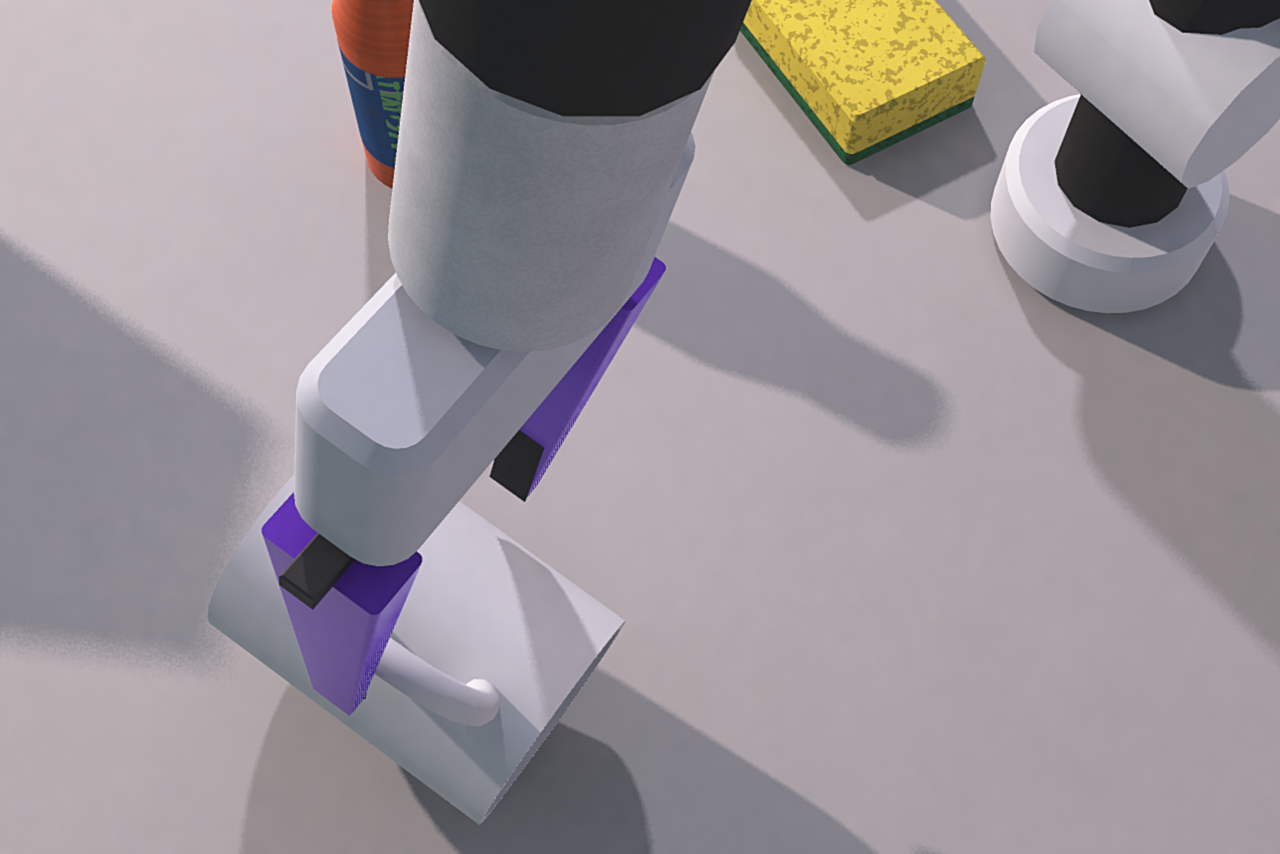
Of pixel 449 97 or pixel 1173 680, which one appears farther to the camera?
pixel 1173 680

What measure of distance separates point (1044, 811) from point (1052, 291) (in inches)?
7.59

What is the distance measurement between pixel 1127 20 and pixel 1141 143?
0.041 metres

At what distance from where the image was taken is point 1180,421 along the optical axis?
56.7 cm

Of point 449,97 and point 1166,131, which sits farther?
point 1166,131

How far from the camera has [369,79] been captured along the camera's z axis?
55.4 cm

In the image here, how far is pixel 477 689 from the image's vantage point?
1.375 ft

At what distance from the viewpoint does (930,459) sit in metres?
0.559

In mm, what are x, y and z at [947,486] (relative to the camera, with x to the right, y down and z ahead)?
(109, 21, 555)

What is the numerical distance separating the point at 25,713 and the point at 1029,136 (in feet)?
1.333

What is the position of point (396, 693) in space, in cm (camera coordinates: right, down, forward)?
(-6.8, 7.5, 44.1)

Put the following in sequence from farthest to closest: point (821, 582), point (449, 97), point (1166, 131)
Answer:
point (821, 582), point (1166, 131), point (449, 97)

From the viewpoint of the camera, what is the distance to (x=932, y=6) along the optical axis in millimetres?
619

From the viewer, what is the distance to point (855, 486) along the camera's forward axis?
0.554 metres

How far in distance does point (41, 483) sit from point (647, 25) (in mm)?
418

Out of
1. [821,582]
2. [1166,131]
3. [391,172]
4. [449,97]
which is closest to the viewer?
[449,97]

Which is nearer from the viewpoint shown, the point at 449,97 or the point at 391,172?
the point at 449,97

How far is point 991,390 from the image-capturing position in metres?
0.573

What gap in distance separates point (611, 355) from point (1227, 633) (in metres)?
0.265

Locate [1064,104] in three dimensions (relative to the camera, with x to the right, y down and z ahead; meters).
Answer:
(0.160, -0.121, 0.590)

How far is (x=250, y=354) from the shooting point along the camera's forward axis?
0.577 m

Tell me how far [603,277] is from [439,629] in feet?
0.662

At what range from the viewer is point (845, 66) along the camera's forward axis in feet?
1.983
